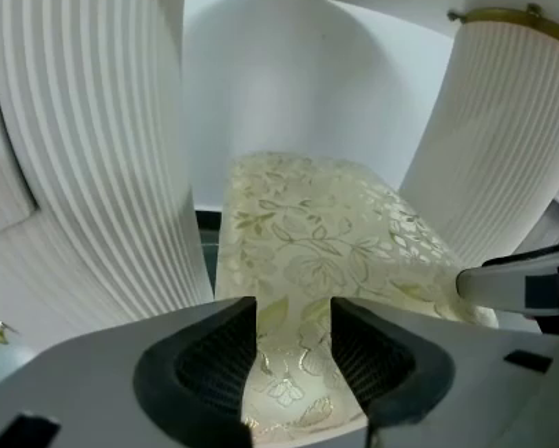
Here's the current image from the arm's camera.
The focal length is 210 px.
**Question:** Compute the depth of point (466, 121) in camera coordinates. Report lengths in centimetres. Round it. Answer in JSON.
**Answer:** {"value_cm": 21}

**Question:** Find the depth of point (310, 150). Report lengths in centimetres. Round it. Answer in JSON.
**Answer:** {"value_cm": 56}

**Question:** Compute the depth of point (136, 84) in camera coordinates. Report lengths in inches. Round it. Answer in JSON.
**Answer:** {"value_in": 5}

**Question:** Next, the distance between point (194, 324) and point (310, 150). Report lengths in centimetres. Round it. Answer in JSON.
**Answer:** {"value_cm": 56}

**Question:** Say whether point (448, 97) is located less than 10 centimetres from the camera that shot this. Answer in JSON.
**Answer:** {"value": false}

